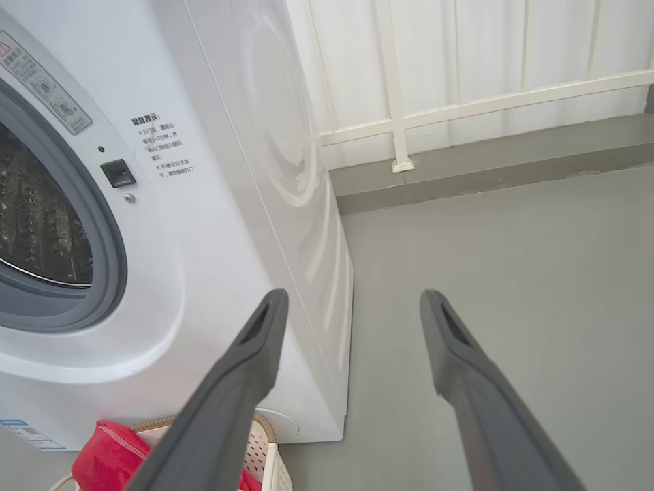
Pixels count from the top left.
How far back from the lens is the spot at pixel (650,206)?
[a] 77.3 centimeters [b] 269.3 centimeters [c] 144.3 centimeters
[a] 77.3 centimeters
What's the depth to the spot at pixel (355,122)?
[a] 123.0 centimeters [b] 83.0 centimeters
[a] 123.0 centimeters
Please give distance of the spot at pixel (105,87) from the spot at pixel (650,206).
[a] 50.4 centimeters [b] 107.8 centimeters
[b] 107.8 centimeters
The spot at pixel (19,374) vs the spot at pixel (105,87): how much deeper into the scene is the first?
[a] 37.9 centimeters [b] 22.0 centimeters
[b] 22.0 centimeters
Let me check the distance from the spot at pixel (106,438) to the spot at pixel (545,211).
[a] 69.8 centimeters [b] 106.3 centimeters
[b] 106.3 centimeters
